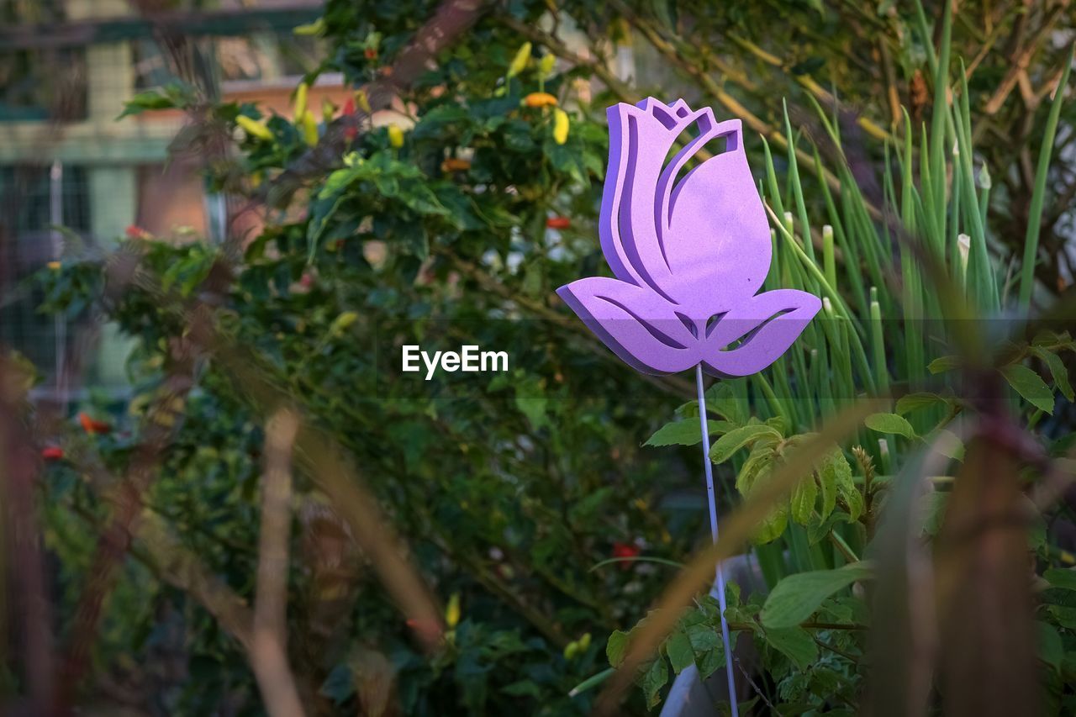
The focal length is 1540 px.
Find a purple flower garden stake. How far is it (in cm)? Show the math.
Location: (687, 265)
Edges: (656, 102), (734, 713)
Span in pixels = sqrt((734 - 656)^2 + (713 - 102)^2) = 616 px
Physical span ≈ 26.5 cm
Depth = focal length * physical span / span in pixels = 1540 * 26.5 / 616 = 66.2 cm
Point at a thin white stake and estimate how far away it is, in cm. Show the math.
Location: (714, 535)
Edges: (698, 364), (734, 716)
Span in pixels = sqrt((734 - 698)^2 + (716 - 364)^2) = 354 px
Physical span ≈ 14.6 cm
Depth = focal length * physical span / span in pixels = 1540 * 14.6 / 354 = 63.5 cm
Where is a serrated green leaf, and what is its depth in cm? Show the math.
Location: (808, 593)
Edges: (760, 618), (868, 563)
Span in pixels = sqrt((868 - 760)^2 + (618 - 563)^2) = 121 px
Physical span ≈ 3.9 cm
Depth = focal length * physical span / span in pixels = 1540 * 3.9 / 121 = 49.6 cm
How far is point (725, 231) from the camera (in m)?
0.663
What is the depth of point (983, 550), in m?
0.405
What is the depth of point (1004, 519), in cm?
40.8
